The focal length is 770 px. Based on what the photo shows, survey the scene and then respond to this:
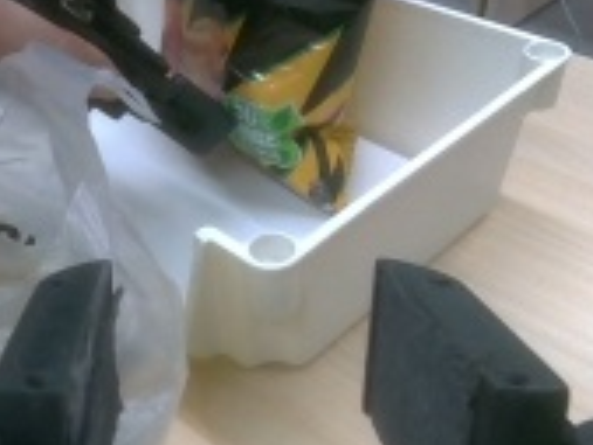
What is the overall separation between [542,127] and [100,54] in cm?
25.5

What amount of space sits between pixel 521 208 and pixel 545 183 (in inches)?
0.97

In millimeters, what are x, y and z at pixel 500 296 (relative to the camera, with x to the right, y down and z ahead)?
(87, 33, 350)

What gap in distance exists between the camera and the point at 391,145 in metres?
0.433

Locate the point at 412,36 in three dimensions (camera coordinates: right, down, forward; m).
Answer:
(0.055, -0.091, 0.398)

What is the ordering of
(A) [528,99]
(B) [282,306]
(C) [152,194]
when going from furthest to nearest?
(C) [152,194]
(A) [528,99]
(B) [282,306]

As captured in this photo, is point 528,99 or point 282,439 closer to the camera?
point 282,439

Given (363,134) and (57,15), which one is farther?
(363,134)

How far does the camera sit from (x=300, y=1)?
1.101 feet

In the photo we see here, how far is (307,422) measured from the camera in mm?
296

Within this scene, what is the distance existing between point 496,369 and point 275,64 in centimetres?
28.8

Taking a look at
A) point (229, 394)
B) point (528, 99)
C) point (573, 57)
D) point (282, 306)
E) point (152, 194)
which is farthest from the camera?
point (573, 57)

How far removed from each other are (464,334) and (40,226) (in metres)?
0.230

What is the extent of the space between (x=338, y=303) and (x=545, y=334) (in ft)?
0.302

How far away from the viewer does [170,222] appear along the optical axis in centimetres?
38.6

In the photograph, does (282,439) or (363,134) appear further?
(363,134)

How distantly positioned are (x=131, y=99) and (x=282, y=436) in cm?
15.4

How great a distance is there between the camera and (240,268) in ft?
0.842

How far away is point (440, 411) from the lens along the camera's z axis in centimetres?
8.3

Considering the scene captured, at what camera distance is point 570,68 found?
49.6cm

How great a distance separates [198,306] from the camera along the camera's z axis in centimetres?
28.5

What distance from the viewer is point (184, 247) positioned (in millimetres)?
372

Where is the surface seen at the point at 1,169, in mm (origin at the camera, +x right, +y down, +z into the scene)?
(-112, -20, 279)
